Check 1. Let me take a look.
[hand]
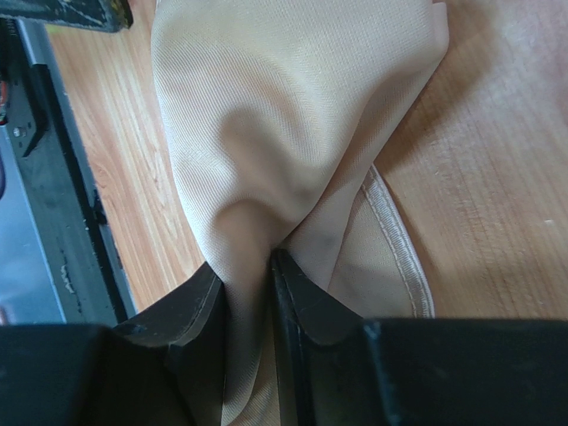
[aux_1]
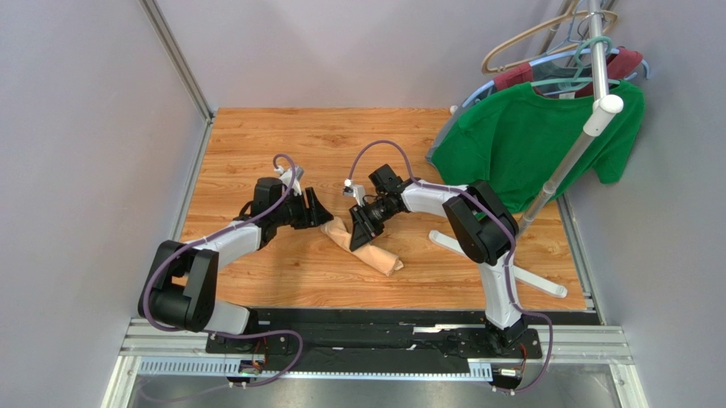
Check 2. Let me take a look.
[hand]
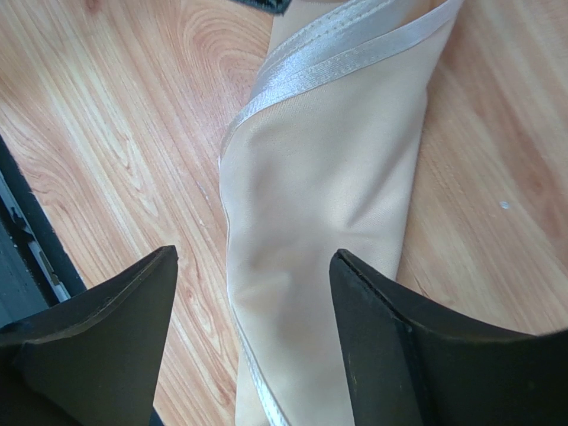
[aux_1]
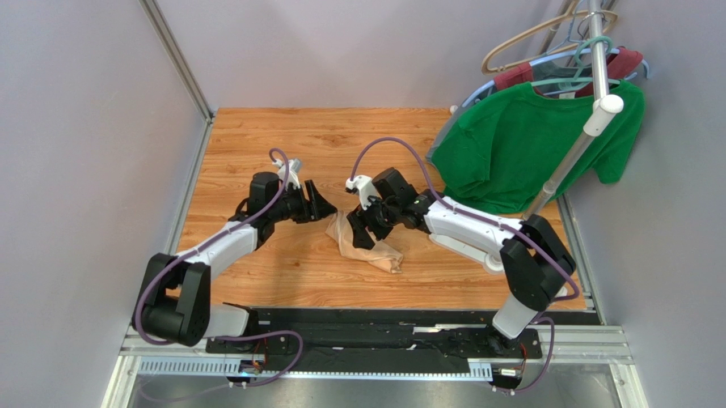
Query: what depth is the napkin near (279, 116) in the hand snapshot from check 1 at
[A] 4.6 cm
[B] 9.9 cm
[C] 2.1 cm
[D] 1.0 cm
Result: B
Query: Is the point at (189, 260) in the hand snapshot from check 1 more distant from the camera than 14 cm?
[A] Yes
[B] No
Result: A
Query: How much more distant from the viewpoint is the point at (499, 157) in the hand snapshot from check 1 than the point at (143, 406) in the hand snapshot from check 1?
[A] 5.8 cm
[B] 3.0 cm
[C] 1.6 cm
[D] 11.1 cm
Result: A
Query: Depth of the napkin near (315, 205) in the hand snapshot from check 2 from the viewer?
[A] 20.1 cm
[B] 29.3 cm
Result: A
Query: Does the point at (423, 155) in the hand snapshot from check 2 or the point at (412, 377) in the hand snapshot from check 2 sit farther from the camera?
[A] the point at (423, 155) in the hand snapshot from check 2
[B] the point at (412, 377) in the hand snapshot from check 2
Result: A
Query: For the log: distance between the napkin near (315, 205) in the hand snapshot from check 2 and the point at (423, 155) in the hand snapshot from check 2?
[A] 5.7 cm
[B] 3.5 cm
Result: A
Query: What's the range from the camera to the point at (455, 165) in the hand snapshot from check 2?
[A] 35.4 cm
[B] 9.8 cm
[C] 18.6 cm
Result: C
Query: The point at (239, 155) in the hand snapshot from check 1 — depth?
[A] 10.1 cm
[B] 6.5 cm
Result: A
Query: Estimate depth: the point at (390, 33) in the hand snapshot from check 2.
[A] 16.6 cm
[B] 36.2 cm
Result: A
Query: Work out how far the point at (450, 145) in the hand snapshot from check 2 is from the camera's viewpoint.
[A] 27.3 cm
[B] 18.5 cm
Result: B
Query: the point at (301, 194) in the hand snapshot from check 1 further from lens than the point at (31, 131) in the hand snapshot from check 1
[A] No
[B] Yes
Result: A
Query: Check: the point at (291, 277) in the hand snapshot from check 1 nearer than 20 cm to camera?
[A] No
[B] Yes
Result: B
